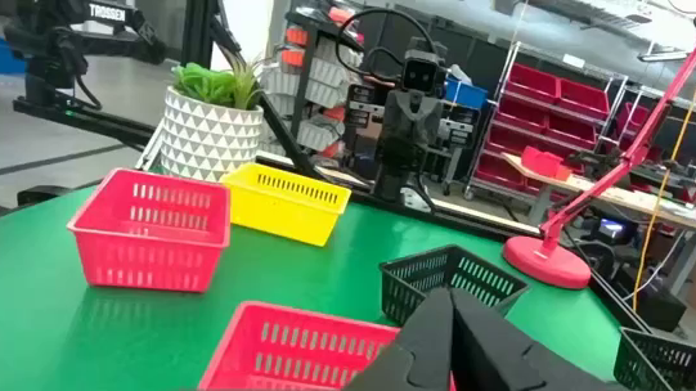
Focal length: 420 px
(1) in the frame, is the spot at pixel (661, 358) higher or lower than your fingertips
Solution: The spot at pixel (661, 358) is lower in the frame.
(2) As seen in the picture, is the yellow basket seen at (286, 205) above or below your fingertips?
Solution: The yellow basket seen at (286, 205) appears above the fingertips in the picture.
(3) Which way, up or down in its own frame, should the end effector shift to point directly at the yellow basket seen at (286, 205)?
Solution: Go down.
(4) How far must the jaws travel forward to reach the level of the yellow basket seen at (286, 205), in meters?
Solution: Still 0.383m.
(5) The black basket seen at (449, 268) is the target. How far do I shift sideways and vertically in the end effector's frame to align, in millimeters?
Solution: You'd move 39mm to the right and 164mm down.
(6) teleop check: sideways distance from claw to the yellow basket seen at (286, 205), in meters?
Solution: 0.157m to the left, approximately.
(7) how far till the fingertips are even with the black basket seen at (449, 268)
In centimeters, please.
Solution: Close to 36.8cm.
